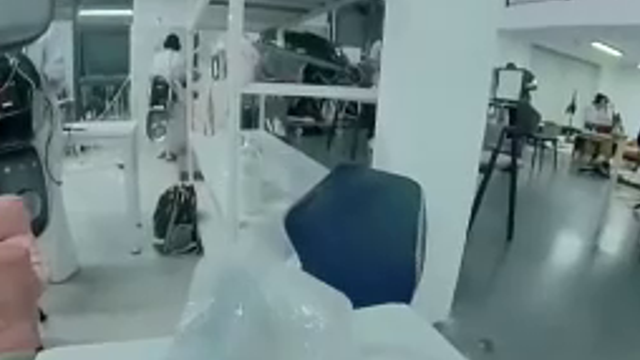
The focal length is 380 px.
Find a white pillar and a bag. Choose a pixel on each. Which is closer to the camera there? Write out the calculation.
White pillar: pixel (442, 18), depth ≈ 97.1 cm
Bag: pixel (180, 205), depth ≈ 231.5 cm
Comparison: 97.1 < 231.5
Closer to the camera: white pillar
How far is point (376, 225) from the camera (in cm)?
98.3
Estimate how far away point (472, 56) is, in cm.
101.0
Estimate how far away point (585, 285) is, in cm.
167.8
